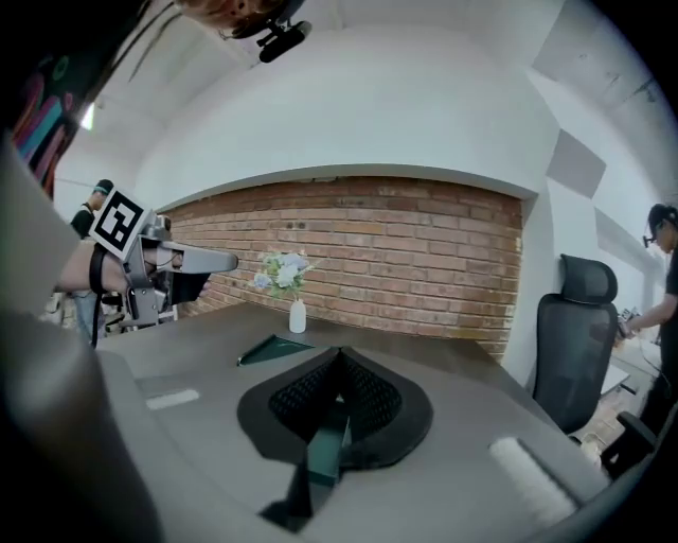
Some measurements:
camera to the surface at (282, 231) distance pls 774 mm.
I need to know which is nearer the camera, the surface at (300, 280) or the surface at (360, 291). The surface at (300, 280).
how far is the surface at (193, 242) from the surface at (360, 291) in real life 1357 mm.
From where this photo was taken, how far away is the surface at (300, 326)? 578 mm.
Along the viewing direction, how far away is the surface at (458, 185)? 554 mm.
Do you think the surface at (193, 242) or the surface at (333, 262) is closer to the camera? The surface at (333, 262).
